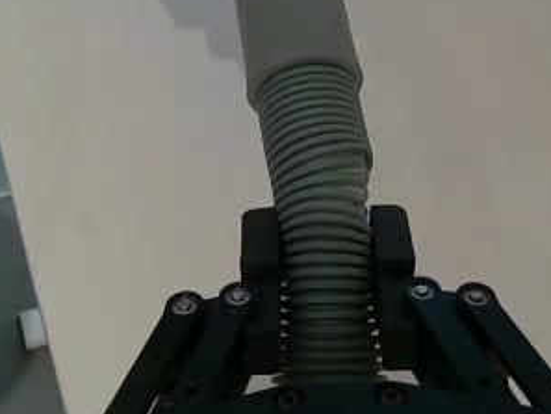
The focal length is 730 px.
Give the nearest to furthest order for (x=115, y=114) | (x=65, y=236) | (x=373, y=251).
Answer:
1. (x=373, y=251)
2. (x=65, y=236)
3. (x=115, y=114)

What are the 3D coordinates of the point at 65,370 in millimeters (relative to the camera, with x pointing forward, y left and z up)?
(270, 75, -58)

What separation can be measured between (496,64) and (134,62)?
0.673 feet

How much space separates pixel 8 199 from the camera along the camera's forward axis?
1438 millimetres

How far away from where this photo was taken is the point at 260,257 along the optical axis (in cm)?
16.4

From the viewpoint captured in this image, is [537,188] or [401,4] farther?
[401,4]

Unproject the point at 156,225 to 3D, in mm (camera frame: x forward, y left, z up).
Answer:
(314, 50, -7)

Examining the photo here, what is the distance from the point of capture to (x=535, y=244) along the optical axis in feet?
1.069

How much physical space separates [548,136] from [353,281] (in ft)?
0.823

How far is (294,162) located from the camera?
6.82 inches

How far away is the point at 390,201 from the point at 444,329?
0.638 feet

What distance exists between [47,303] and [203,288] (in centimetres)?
6.0

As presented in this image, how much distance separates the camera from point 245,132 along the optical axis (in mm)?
354

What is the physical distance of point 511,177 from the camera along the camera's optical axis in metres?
0.353

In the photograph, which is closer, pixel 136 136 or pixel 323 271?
pixel 323 271

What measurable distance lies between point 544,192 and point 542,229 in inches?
0.97

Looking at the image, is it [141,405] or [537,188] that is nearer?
[141,405]

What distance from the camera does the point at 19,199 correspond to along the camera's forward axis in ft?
1.032

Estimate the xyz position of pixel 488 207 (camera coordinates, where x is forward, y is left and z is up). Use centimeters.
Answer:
(33.9, -9.9, 0.0)

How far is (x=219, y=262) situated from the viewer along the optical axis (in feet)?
0.997

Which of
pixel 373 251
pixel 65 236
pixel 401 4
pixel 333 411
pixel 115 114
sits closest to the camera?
pixel 333 411

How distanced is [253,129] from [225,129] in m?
0.014

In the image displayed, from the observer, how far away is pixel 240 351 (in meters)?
0.153
